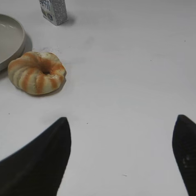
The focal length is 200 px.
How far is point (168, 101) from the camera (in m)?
0.410
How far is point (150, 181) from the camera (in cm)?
31.7
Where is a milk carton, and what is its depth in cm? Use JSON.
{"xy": [53, 11], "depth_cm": 52.3}
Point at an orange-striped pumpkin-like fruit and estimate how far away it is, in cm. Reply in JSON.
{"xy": [36, 72], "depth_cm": 40.0}
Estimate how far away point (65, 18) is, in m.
0.567
